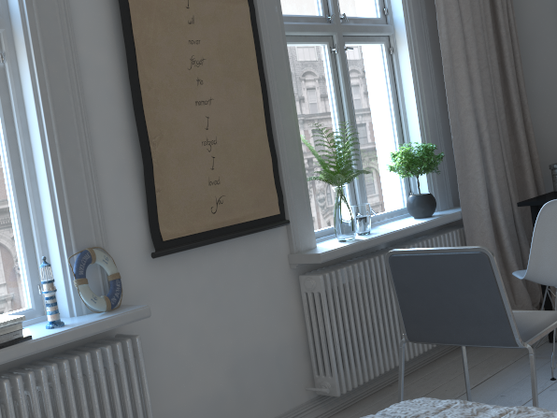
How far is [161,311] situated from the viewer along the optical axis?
312 centimetres

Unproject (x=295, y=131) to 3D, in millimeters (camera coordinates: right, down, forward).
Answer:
(77, -351, 3754)

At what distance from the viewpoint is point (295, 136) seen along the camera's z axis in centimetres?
376

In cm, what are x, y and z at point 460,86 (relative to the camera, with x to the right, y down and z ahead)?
(97, -66, 449)

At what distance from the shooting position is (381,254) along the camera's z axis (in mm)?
3987

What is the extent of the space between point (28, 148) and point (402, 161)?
218 centimetres

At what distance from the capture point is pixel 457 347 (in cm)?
462

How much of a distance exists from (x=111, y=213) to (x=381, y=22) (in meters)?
2.23

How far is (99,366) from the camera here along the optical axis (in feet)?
8.92

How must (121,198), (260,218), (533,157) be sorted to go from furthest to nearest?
(533,157) → (260,218) → (121,198)

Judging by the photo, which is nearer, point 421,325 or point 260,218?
point 421,325

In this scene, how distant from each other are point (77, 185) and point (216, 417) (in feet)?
3.65

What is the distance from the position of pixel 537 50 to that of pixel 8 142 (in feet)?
11.2

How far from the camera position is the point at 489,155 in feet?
14.9

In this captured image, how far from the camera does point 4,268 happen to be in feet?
9.10

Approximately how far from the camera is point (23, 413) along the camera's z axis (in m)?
2.50

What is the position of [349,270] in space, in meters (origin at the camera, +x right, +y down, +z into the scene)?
(0.32, 0.28, 3.79)

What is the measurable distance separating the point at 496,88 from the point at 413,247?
3.88ft

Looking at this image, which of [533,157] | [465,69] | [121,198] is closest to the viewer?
[121,198]

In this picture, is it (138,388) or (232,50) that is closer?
(138,388)

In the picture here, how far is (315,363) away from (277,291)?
1.27 feet

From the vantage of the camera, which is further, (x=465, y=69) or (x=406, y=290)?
(x=465, y=69)

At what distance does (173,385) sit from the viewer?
10.3 ft
